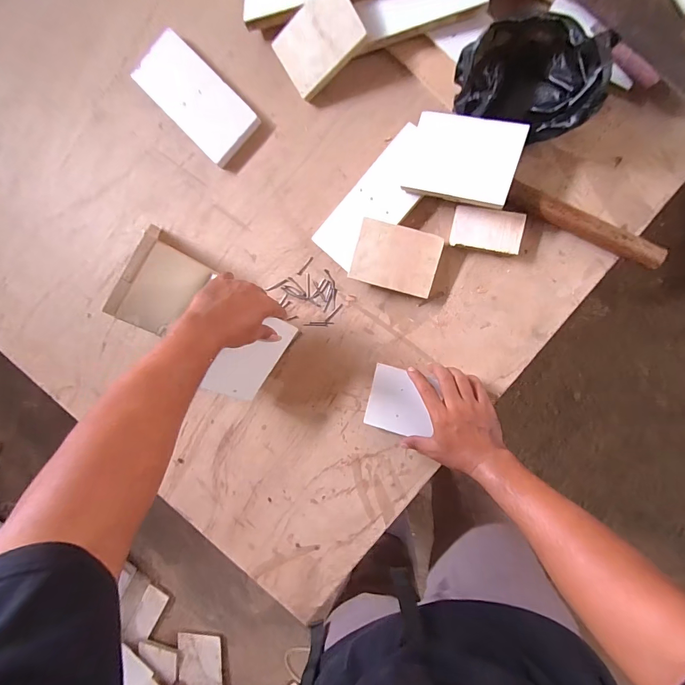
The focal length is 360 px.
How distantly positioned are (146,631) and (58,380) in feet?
4.12

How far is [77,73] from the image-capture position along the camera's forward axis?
63.2cm

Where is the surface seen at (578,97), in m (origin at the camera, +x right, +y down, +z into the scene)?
(0.289, -0.299, 0.446)

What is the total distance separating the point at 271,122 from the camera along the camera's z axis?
1.925 feet

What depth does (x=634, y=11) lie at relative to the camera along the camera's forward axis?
18.27 inches

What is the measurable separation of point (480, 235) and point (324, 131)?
296 mm

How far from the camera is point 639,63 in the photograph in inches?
18.25

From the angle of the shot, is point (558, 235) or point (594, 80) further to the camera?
point (558, 235)

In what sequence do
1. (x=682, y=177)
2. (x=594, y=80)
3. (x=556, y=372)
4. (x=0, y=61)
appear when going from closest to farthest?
(x=594, y=80) < (x=682, y=177) < (x=0, y=61) < (x=556, y=372)

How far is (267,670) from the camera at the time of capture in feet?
4.50

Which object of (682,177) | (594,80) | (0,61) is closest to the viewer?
(594,80)

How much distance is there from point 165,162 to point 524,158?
571 mm

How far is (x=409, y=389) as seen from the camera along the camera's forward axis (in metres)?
0.56

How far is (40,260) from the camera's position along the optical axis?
25.85 inches

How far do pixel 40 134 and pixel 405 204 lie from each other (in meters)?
0.65

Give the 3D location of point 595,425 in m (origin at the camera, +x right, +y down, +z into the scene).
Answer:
(0.819, 0.270, 1.180)

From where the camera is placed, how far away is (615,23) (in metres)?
0.47

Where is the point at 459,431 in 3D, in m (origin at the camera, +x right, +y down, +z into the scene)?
(0.155, 0.119, 0.485)

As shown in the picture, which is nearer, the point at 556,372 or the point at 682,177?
the point at 682,177

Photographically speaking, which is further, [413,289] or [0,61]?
[0,61]

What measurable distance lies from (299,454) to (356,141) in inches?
20.26

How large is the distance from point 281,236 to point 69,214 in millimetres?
395

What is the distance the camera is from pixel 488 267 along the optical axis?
0.55 meters
